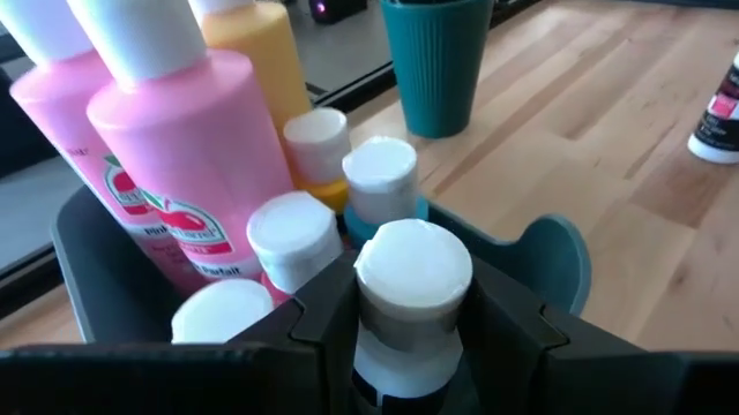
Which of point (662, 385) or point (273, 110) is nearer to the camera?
point (662, 385)

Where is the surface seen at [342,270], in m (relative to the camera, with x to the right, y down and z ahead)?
(-0.007, 0.015, 0.091)

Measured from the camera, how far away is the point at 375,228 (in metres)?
0.132

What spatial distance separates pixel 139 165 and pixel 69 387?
8.3 cm

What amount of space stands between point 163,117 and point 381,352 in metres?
0.082

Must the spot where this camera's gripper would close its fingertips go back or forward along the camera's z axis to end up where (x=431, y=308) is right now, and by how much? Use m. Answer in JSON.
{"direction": "back", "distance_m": 0.029}

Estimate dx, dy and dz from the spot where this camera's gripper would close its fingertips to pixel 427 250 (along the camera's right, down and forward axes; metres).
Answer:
(0.003, -0.009, -0.019)

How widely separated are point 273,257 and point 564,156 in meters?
0.248

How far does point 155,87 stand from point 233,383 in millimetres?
91

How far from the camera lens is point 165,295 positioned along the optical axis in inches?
7.92

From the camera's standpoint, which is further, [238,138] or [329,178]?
[329,178]

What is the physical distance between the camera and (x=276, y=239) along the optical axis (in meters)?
0.106

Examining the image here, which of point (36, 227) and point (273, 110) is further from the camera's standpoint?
point (36, 227)

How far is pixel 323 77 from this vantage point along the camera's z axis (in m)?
2.462

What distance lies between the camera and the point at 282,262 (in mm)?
104

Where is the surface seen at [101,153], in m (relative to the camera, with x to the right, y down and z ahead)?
(-0.095, -0.020, 0.130)

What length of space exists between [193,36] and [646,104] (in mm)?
355

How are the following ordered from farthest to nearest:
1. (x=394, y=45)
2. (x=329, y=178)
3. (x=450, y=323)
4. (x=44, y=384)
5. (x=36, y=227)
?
(x=36, y=227) > (x=394, y=45) > (x=329, y=178) > (x=450, y=323) > (x=44, y=384)

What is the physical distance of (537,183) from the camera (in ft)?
0.849

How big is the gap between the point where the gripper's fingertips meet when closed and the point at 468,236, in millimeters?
69

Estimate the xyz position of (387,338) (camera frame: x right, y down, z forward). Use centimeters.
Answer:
(0.4, 3.1, 9.0)

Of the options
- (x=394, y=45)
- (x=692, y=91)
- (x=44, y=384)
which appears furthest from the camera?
(x=692, y=91)

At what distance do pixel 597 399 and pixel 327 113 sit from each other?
0.136 metres

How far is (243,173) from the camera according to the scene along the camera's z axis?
0.370 ft

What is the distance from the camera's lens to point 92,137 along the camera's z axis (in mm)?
125

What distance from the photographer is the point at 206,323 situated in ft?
0.291

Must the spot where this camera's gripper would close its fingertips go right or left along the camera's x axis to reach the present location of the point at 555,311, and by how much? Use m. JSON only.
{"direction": "right", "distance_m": 0.024}
